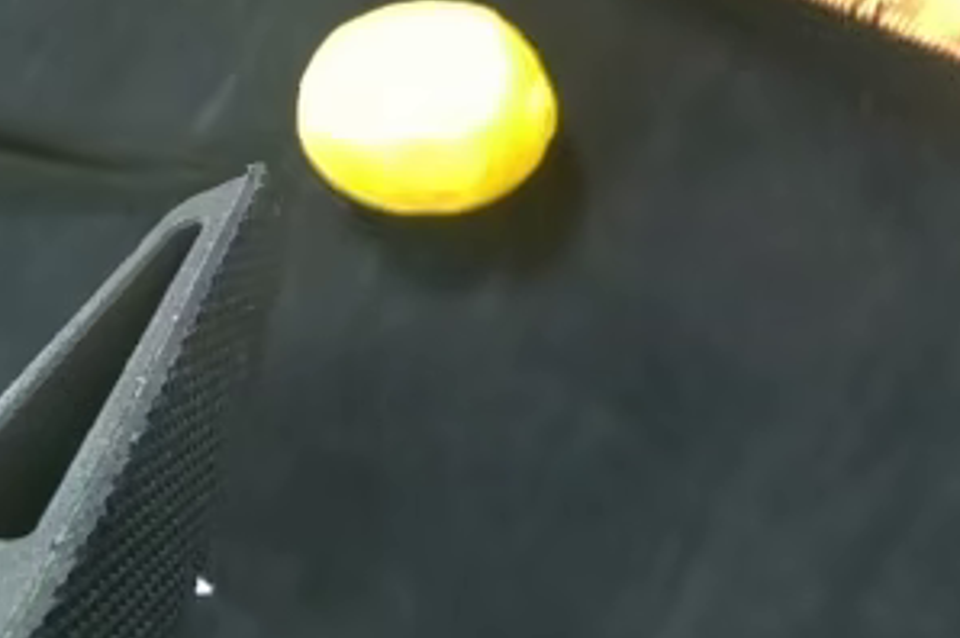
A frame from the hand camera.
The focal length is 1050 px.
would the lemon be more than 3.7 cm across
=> Yes
